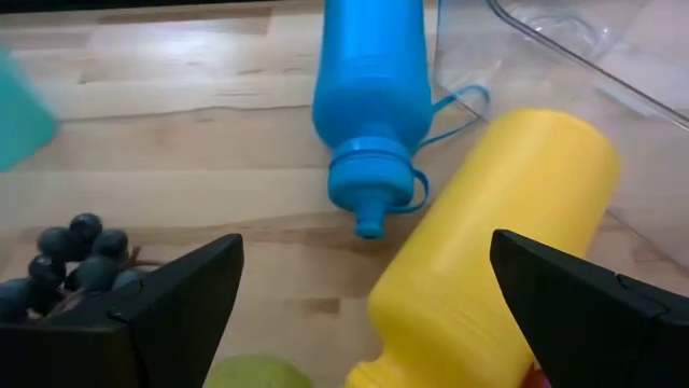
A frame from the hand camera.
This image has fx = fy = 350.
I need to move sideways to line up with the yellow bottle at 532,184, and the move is 7.6 centimeters to the right.
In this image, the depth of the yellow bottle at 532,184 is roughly 16.1 centimeters.
